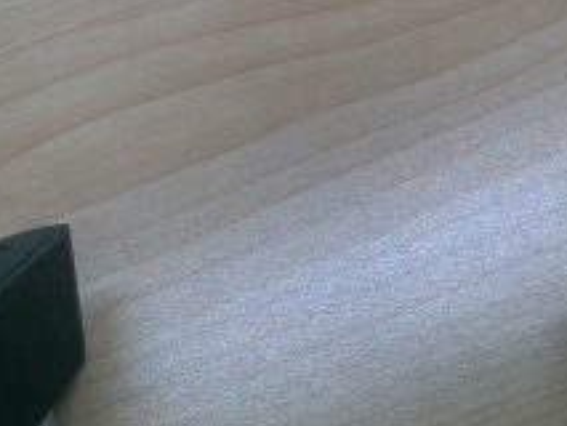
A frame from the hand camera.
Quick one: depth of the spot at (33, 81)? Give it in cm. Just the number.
12.7
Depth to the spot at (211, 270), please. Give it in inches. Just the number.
4.2
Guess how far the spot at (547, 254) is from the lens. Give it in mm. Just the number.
108
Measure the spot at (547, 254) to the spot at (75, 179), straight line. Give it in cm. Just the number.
9.3
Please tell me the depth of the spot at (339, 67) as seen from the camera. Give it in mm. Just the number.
127
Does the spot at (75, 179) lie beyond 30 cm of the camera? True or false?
false
